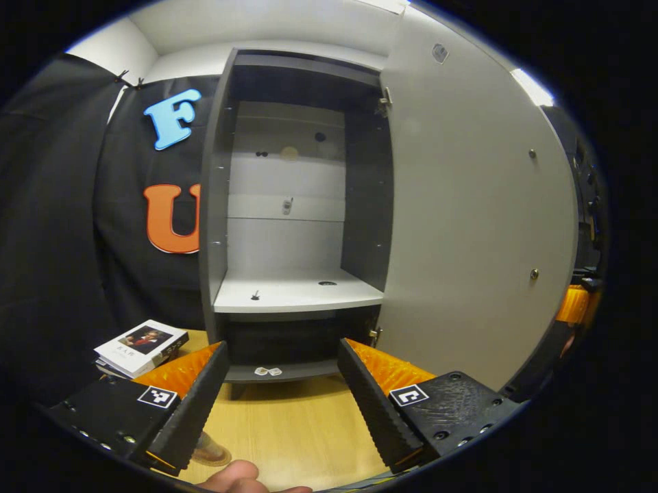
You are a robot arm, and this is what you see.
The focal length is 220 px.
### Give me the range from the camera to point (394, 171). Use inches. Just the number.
16.5

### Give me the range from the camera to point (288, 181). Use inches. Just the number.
23.2

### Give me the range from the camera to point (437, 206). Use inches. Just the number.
12.6

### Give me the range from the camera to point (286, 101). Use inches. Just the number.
20.8

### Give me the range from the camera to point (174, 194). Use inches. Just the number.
24.7

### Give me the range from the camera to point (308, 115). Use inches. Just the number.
22.7

